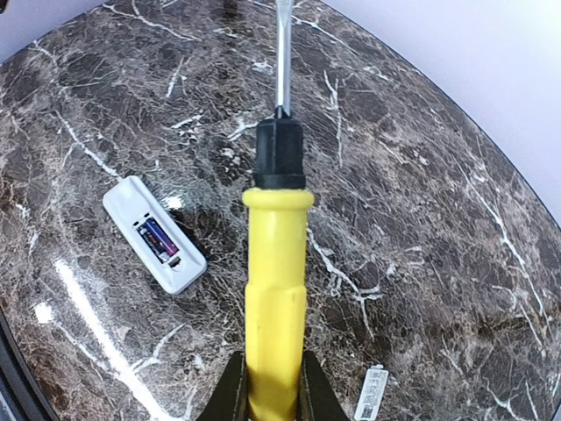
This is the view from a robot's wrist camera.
Operator: Who's closer to the camera, the yellow-handled screwdriver seen at (274,298) or the batteries seen at (159,239)?
A) the yellow-handled screwdriver B) the batteries
Robot: A
Operator: Taking depth into account, what's the distance between the yellow-handled screwdriver seen at (274,298) and the batteries seen at (159,239)?
A) 1199 mm B) 684 mm C) 223 mm D) 391 mm
Robot: C
Operator: How far back from the lens is the spot at pixel (436,155)?
A) 375 mm B) 191 mm
Robot: A
Operator: What depth does the camera see the spot at pixel (195,251) at?
A) 274 mm B) 137 mm
Robot: A
